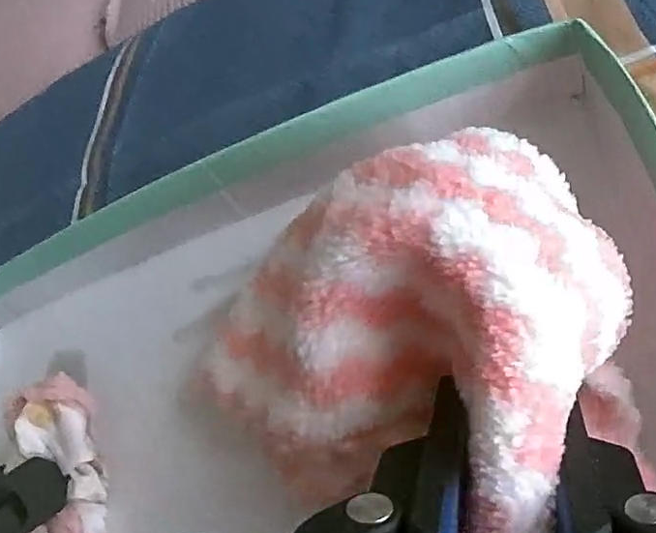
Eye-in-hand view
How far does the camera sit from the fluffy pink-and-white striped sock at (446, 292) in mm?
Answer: 95 mm.
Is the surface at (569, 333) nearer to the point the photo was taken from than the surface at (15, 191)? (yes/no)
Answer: Yes.
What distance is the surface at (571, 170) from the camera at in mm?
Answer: 147 mm.
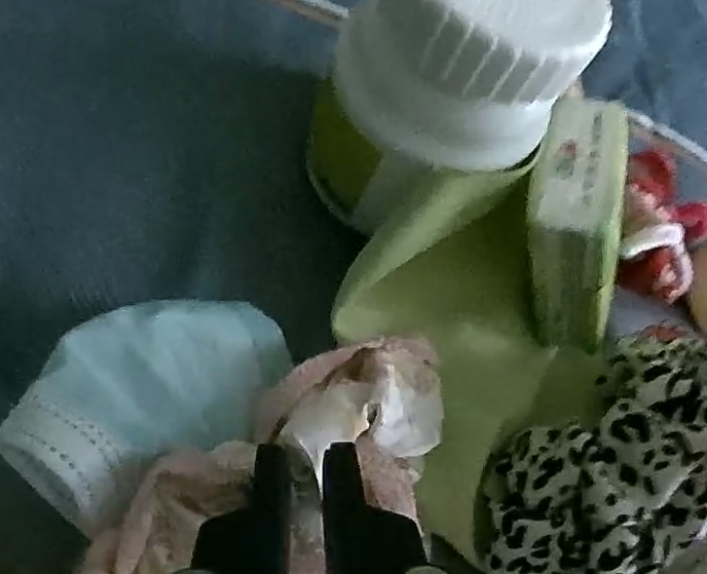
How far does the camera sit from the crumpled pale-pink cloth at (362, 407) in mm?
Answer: 139 mm.
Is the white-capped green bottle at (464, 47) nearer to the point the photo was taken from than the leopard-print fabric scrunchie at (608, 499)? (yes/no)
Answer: Yes.
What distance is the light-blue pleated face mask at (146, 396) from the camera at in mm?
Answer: 127 mm.
